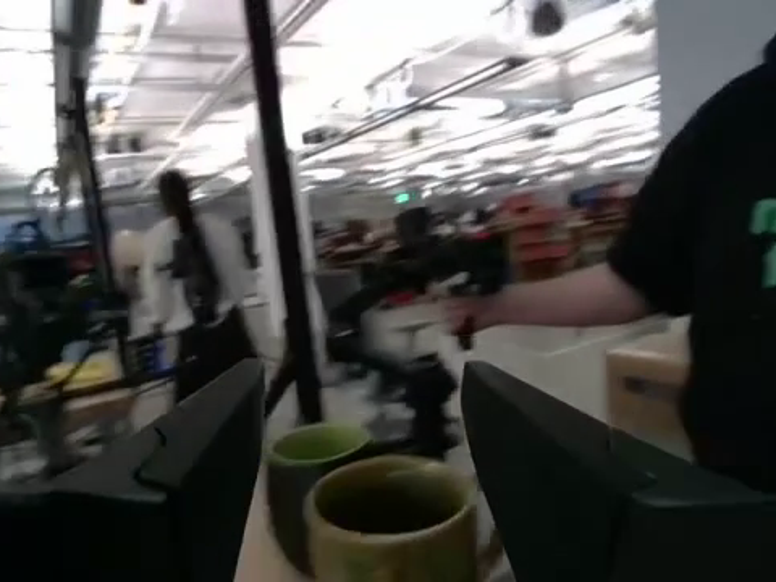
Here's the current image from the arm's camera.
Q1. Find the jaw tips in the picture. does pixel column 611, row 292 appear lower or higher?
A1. higher

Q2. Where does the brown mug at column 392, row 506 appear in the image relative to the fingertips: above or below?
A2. below

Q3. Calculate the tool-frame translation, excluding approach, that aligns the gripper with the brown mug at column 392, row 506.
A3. right 3.4 cm, then down 19.9 cm

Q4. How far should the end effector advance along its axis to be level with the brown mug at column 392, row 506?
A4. 18.7 cm

